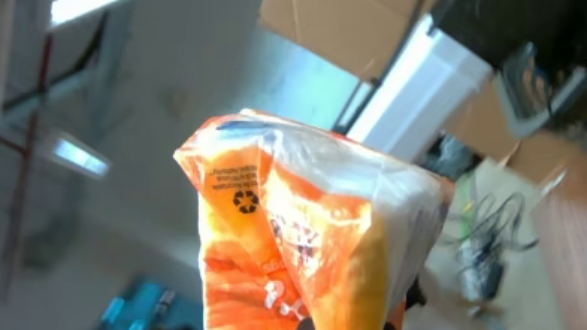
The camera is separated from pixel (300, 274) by 9 cm.
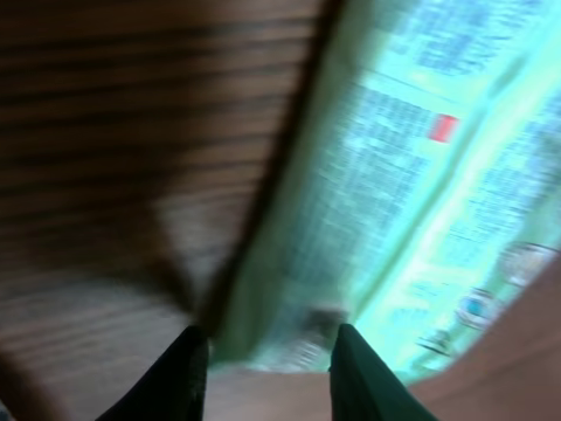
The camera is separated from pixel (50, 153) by 7 cm.
